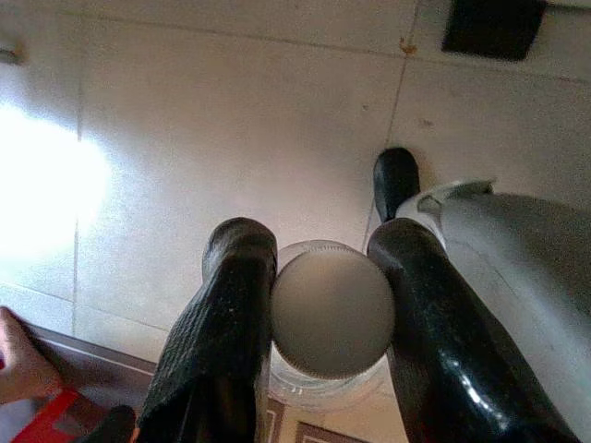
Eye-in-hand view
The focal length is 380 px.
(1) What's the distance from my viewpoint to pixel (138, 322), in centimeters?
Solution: 81
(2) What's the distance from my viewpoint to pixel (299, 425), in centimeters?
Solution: 76
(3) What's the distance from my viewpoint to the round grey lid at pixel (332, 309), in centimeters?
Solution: 8
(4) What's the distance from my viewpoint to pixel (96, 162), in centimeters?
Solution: 77
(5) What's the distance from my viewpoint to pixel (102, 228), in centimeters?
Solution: 79
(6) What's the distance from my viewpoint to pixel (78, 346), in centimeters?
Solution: 85
